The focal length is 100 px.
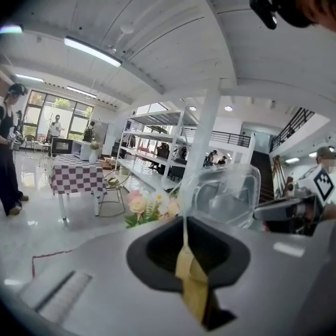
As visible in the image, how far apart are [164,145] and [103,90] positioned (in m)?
3.058

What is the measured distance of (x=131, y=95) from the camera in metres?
3.152

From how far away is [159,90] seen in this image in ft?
7.494

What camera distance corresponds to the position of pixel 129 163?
2651mm

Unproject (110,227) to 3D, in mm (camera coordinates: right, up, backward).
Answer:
(-840, -826, -1207)

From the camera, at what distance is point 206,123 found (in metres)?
1.518

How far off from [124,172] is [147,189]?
1.155 m

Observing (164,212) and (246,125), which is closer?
(164,212)

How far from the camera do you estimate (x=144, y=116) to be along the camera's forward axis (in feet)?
7.083

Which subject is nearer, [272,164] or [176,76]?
[176,76]

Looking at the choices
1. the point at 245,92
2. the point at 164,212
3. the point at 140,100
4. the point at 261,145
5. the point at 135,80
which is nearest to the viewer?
the point at 164,212

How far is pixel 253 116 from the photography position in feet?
15.747

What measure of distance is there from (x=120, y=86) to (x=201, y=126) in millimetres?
3097

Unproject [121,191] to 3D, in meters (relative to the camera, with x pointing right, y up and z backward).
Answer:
(-1.126, -0.566, -2.271)

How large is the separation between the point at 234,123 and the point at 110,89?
7.877m

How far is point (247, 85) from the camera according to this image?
41.75 inches

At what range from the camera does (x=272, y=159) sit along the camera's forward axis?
3570 mm
